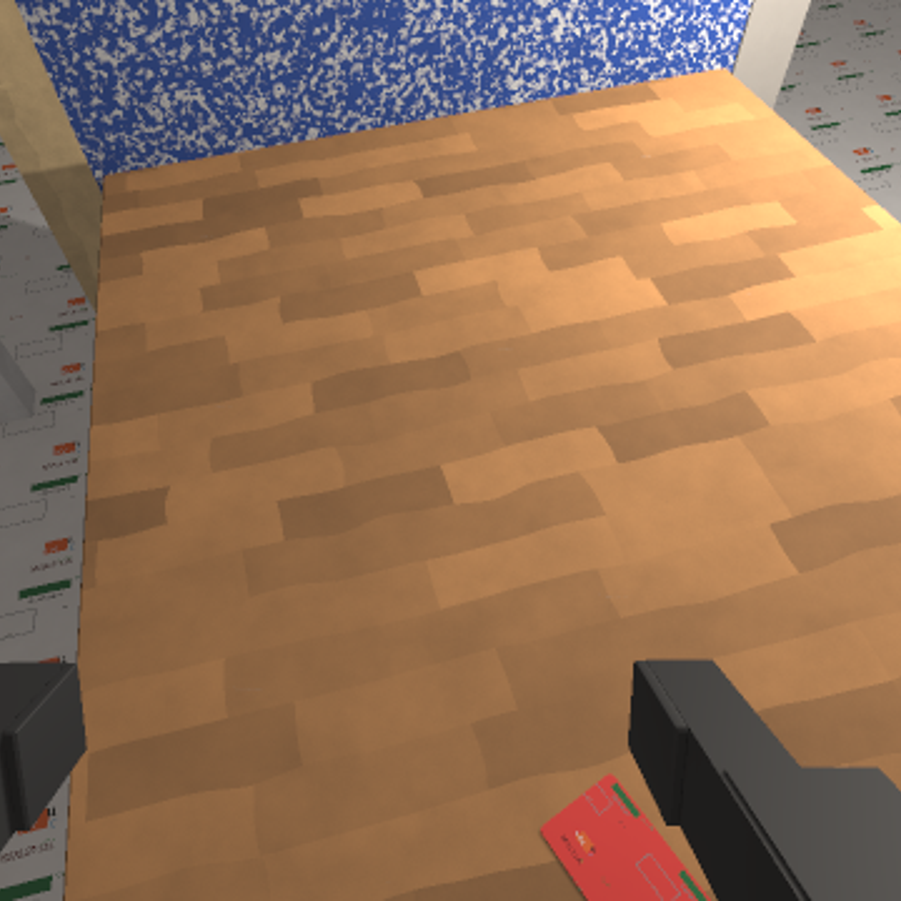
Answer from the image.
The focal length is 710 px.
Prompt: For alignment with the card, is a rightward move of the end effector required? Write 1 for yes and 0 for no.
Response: 1

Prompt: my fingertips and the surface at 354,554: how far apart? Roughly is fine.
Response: That's about 38 centimetres.

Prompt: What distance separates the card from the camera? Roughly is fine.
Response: 39 centimetres or so.

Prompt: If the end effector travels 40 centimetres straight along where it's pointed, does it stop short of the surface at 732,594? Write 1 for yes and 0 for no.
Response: 0

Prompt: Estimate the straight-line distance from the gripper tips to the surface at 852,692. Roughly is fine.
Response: It's 42 centimetres.

